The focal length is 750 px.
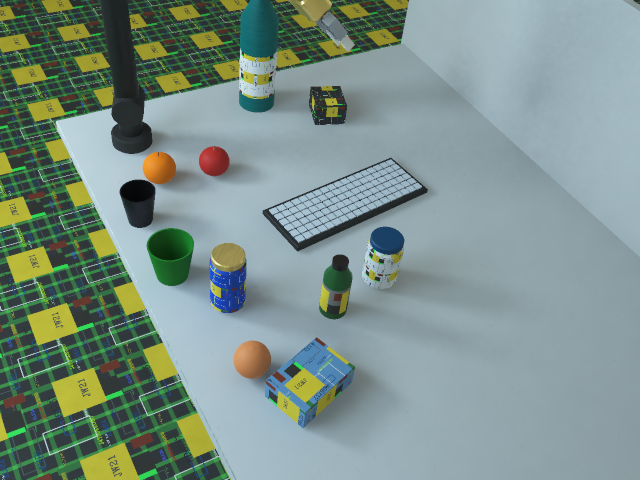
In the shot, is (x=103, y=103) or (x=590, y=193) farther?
(x=103, y=103)

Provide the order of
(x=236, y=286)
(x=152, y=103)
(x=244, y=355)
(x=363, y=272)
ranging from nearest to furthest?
(x=244, y=355)
(x=236, y=286)
(x=363, y=272)
(x=152, y=103)

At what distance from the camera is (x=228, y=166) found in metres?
1.66

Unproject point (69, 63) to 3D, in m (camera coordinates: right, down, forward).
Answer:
(-1.190, -0.838, 3.563)

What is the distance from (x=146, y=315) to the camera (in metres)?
2.55

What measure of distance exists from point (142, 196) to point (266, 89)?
45.1 centimetres

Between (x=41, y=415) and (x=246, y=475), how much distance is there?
1302 mm

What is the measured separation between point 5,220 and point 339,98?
1585 mm

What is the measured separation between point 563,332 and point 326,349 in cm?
47.9

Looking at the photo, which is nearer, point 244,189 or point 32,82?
point 244,189

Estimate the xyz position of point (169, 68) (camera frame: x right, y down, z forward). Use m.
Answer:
(-0.725, -0.826, 3.611)

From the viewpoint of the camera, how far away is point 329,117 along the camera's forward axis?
182.9 cm

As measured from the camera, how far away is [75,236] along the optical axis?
2778mm

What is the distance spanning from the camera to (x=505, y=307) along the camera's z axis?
1475 mm

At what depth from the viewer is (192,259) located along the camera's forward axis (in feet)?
4.88

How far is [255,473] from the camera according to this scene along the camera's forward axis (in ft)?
3.87

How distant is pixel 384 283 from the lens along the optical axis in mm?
1461
